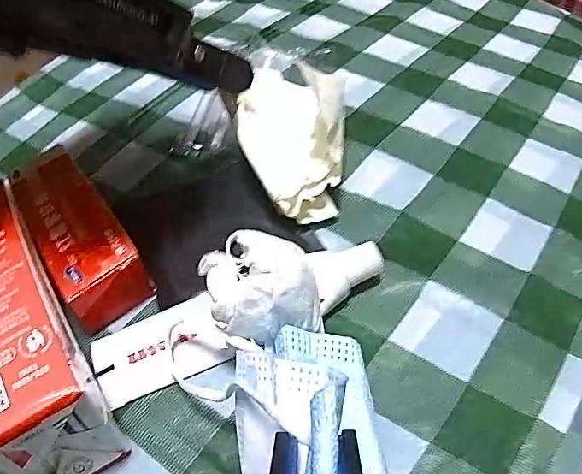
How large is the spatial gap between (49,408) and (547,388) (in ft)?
0.53

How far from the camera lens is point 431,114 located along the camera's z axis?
0.27 m

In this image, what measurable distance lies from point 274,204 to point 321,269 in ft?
0.15

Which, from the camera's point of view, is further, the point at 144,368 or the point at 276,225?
the point at 276,225

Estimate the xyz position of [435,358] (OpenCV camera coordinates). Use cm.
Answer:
(5.1, 4.2, 17.7)

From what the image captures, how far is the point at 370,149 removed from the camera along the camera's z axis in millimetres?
257

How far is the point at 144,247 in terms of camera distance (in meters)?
0.23

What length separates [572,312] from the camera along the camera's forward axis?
0.18m

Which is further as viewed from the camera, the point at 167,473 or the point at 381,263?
the point at 381,263

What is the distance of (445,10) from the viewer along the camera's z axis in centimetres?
36.5

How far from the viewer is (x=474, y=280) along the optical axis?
0.20m

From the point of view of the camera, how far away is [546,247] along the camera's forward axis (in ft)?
0.67

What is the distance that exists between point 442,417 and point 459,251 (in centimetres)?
7.4

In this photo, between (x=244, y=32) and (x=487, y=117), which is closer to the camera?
(x=487, y=117)

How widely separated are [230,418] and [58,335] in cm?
6.5

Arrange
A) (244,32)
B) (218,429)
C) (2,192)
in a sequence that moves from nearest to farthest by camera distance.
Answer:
(218,429)
(2,192)
(244,32)

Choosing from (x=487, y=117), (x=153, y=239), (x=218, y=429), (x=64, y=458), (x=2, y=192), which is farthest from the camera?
(x=487, y=117)

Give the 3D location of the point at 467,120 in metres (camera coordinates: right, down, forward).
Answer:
(0.093, -0.065, 0.269)

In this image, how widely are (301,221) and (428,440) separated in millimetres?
106

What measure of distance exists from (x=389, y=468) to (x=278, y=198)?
115 millimetres

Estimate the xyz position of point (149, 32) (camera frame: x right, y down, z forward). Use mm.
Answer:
(-47, -69, 161)

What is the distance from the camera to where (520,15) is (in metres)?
0.36

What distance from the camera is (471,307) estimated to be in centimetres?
18.9
